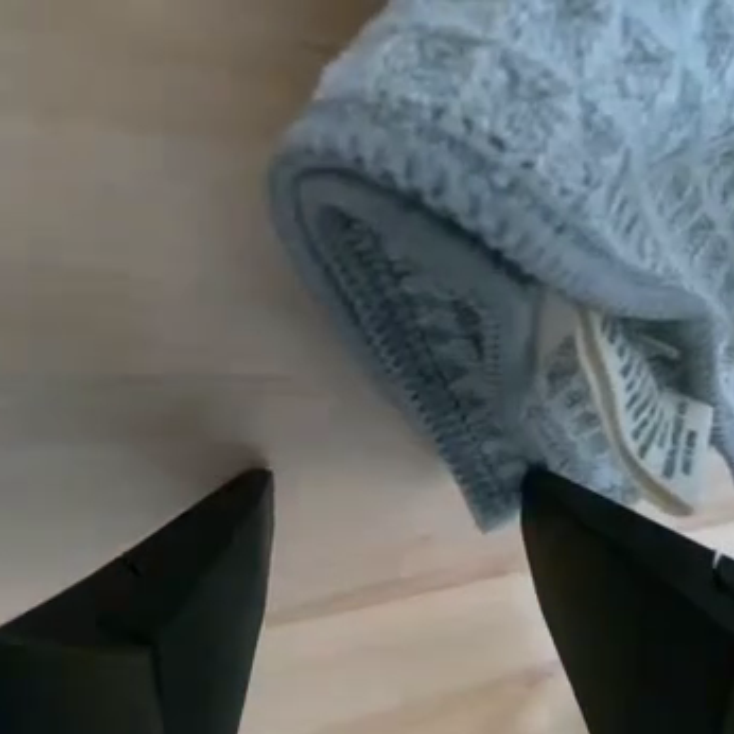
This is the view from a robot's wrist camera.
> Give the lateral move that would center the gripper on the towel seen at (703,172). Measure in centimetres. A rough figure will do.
4 right
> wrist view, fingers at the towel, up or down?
up
